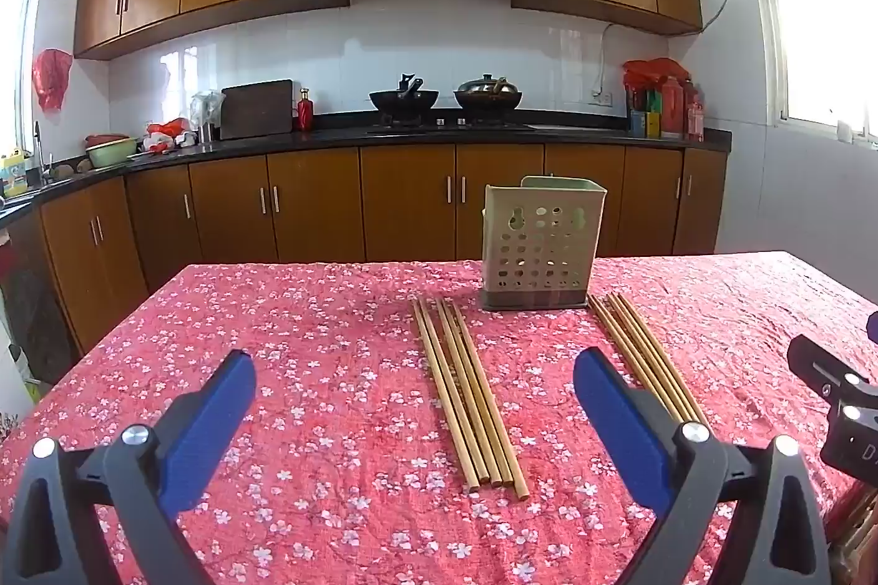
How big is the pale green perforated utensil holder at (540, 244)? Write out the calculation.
True span ≈ 15.5 cm
Opposite edges: (541, 310), (546, 176)
Span in pixels = √((546 − 541)² + (310 − 176)²) = 134 px
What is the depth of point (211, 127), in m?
1.79
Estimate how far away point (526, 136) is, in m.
1.45
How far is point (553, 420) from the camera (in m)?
0.26
